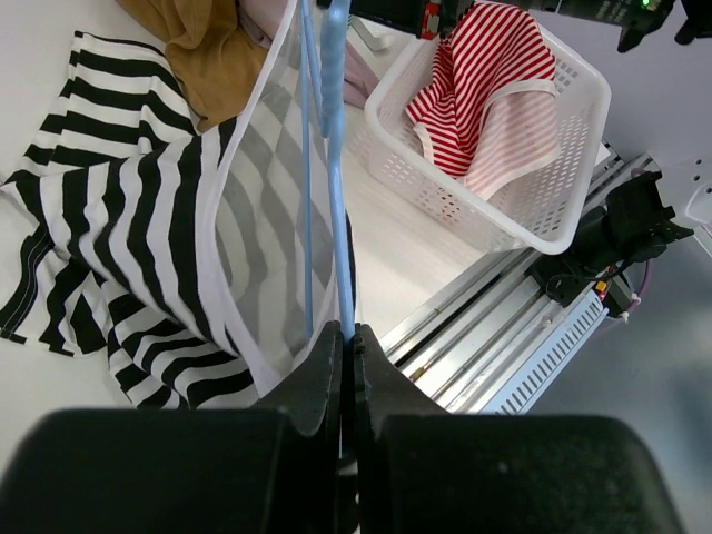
[request] is the point at (43, 261) nearer to camera compared to the point at (142, 138)
Reply YES or NO.
[reply] YES.
[request] What distance is the point at (79, 389) from the camera at, in millimeters? Answer in a sentence.
[reply] It's roughly 353mm from the lens.
[request] What is the depth value of the point at (111, 209), in millimeters? Answer in a sentence.
[reply] I'd say 368mm.
[request] Which of the point at (322, 339) and the point at (51, 164) is the camera farther from? Tell me briefly.
[reply] Looks like the point at (51, 164).
[request] What's the camera's distance to the point at (520, 55), in millimeters? Answer in a sentence.
[reply] That's 515mm.
[request] The point at (142, 138) is how far from the point at (520, 55), in millimeters? Tell me briefly.
[reply] 440mm or so.
